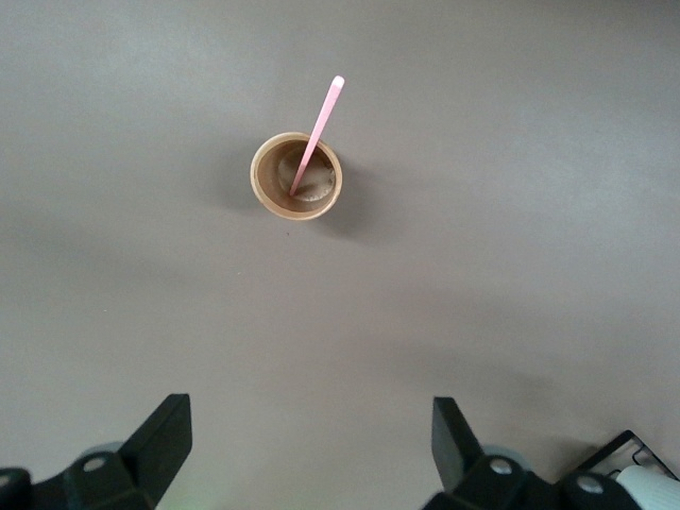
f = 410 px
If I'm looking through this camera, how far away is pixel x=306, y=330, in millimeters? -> 543 millimeters.
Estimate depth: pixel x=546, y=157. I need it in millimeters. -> 489 millimeters.
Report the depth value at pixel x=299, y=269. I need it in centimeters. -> 52.4 centimeters.
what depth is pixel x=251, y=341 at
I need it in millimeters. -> 547 millimeters.
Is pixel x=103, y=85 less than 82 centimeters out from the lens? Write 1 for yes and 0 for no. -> 1
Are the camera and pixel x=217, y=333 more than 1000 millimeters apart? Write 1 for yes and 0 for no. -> 0
